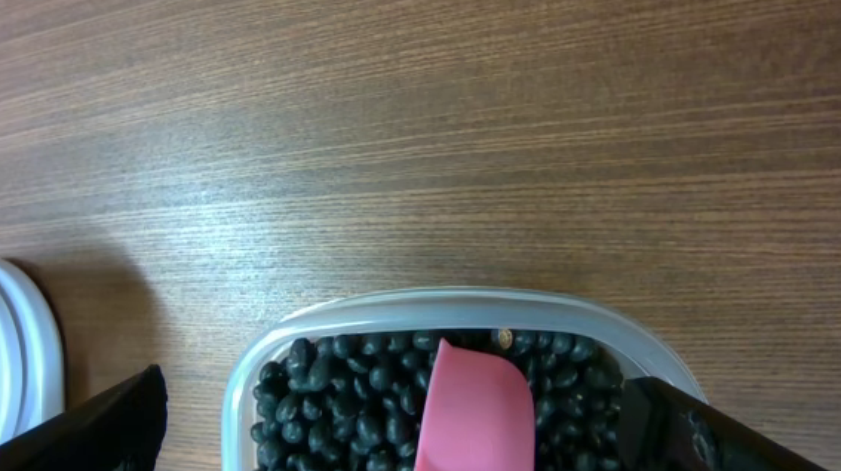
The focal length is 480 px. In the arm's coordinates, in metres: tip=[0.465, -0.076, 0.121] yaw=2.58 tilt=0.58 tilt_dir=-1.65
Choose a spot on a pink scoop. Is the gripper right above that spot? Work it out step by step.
Pink scoop: at (475, 443)
Spot straight below the gripper: (461, 343)
Error right in the picture ≈ 0.008 m
Error up in the picture ≈ -0.026 m
Picture right, in the arm's axes = (cos(yaw), sin(yaw)) = (cos(2.58), sin(2.58)) = (-0.846, 0.533)
Picture up, in the arm's axes = (-sin(yaw), cos(yaw)) = (-0.533, -0.846)
Move = error right * picture right + error up * picture up = 0.008 * (-0.846, 0.533) + (-0.026) * (-0.533, -0.846) = (0.007, 0.026) m
New position = tip + move = (0.465, -0.076) + (0.007, 0.026) = (0.472, -0.050) m
Length of the move = sqrt(0.007^2 + 0.026^2) = 0.027 m
Lined up (within 0.02 m)? 0.027 >= 0.02, so no
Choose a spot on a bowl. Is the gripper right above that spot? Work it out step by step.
Bowl: at (453, 307)
Spot straight below the gripper: (461, 343)
Error right in the picture ≈ -0.001 m
Error up in the picture ≈ 0.013 m
Picture right, in the arm's axes = (cos(yaw), sin(yaw)) = (cos(2.58), sin(2.58)) = (-0.846, 0.533)
Picture up, in the arm's axes = (-sin(yaw), cos(yaw)) = (-0.533, -0.846)
Move = error right * picture right + error up * picture up = -0.001 * (-0.846, 0.533) + 0.013 * (-0.533, -0.846) = (-0.006, -0.012) m
New position = tip + move = (0.465, -0.076) + (-0.006, -0.012) = (0.459, -0.088) m
Length of the move = sqrt((-0.006)^2 + (-0.012)^2) = 0.013 m
Lined up (within 0.02 m)? 0.013 < 0.02, so yes
